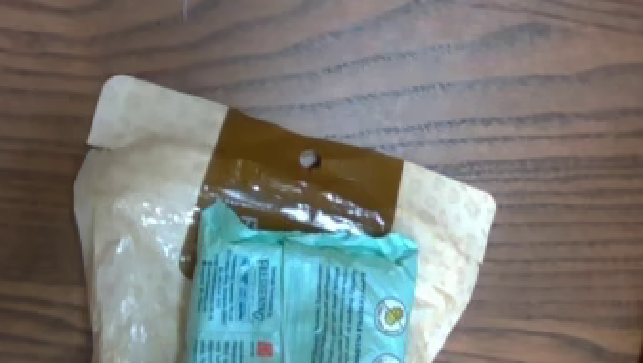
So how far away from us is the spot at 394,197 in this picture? 23.4 cm.
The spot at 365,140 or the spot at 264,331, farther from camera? The spot at 365,140.
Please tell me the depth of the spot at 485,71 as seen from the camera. 24.7 cm.
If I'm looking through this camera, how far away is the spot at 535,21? 24.8 cm.
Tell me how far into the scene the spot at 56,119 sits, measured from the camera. 22.6 cm.
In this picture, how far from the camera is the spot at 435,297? 23.7 cm.
